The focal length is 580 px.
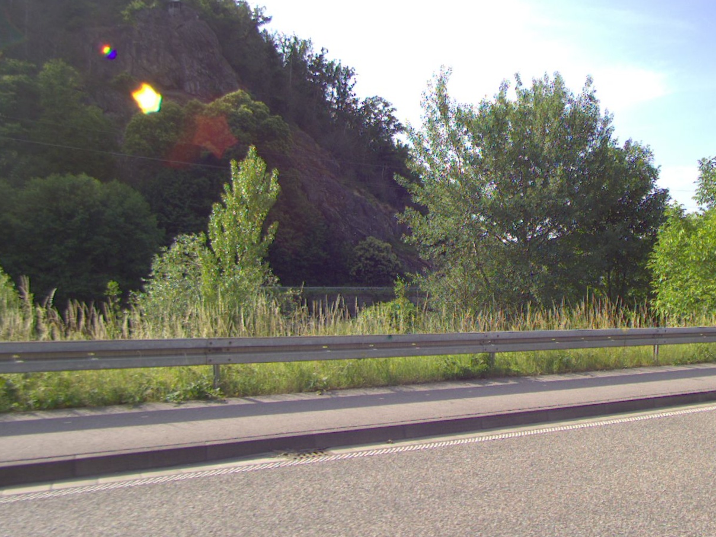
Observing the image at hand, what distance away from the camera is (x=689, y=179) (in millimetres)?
17376

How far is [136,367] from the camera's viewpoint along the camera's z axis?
23.4ft

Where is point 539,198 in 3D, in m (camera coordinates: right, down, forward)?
(8.51, -3.16, 26.63)

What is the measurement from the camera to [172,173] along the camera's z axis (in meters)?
79.2

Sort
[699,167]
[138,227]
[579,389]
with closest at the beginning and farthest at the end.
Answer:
[579,389], [699,167], [138,227]

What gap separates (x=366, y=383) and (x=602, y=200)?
25.7m

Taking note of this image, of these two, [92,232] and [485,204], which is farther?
[92,232]

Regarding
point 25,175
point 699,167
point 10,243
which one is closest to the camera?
point 699,167

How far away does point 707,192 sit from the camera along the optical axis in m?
17.1

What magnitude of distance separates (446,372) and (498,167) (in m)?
20.5

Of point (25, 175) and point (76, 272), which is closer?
point (76, 272)

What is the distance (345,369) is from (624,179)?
28.3m

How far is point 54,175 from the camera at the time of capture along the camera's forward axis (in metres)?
61.7

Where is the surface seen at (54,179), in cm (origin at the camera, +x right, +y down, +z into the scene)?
(-2938, -825, 6104)

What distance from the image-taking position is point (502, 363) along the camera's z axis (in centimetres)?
878

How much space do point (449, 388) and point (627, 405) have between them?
7.32 ft

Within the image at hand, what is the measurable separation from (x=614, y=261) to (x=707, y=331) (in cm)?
2369

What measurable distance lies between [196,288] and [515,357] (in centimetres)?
2035

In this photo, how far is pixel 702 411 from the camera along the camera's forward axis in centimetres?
655

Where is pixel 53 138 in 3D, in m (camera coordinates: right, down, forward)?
(-36.27, -14.88, 75.11)

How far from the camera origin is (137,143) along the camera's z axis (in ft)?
259

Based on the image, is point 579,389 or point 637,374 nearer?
point 579,389

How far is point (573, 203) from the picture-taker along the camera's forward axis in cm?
2455
